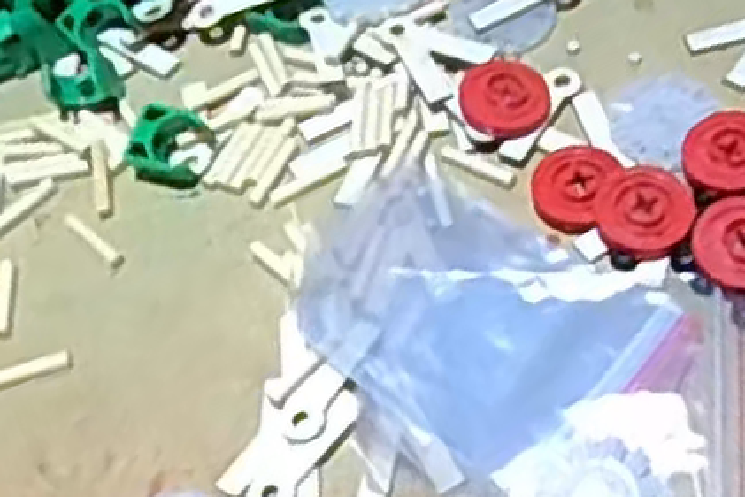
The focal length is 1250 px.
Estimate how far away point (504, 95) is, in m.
0.451
